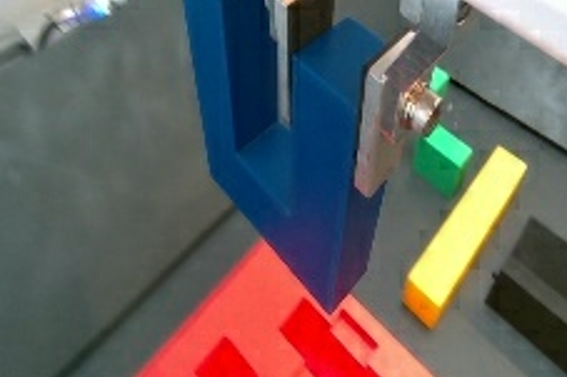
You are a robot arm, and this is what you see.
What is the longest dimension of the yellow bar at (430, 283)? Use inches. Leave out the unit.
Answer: 8.0
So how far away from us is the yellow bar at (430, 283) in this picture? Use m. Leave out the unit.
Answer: 0.388
